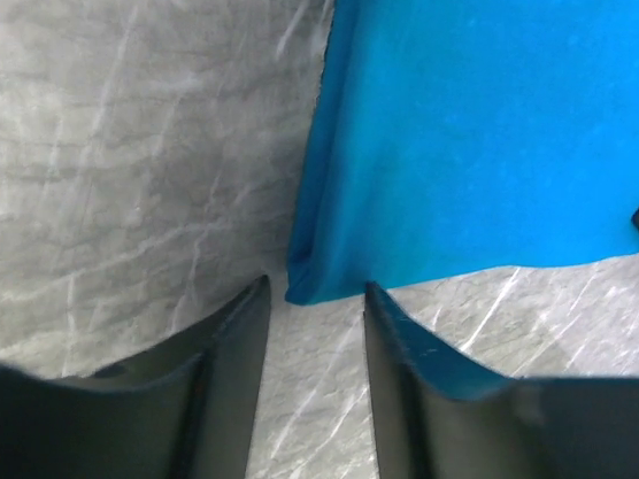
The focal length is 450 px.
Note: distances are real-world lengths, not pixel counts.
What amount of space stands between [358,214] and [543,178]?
0.294ft

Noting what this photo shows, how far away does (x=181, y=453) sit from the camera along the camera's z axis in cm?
6.6

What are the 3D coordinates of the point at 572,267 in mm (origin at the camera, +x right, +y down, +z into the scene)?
(140, 15, 243)

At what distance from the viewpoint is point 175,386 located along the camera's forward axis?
0.065 meters

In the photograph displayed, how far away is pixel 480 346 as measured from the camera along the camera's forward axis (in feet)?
0.780

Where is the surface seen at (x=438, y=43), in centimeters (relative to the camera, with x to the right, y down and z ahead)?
(3.5, -5.8, 13.0)

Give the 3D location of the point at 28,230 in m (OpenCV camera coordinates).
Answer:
(-0.072, -0.002, 0.112)

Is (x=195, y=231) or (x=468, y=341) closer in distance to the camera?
(x=195, y=231)

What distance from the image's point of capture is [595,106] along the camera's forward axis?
17.5cm

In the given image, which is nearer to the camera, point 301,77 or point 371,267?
point 301,77

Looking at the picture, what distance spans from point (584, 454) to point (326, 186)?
0.386 feet

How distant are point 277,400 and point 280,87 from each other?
12.3 centimetres

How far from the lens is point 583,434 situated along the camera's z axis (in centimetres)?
3.1

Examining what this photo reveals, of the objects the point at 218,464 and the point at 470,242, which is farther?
the point at 470,242

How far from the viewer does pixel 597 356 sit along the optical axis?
12.74 inches

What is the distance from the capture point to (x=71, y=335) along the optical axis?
130 millimetres

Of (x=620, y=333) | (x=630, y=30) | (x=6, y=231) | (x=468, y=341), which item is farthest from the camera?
(x=620, y=333)

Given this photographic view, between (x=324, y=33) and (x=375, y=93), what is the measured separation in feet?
0.072

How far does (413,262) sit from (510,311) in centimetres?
9.5

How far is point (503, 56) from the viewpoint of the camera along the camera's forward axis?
0.469 ft

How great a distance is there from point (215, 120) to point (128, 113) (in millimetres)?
21

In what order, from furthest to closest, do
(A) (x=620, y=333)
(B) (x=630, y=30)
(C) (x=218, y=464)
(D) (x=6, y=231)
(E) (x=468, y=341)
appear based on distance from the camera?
(A) (x=620, y=333) > (E) (x=468, y=341) > (B) (x=630, y=30) > (D) (x=6, y=231) > (C) (x=218, y=464)

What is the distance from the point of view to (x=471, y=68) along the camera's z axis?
140mm
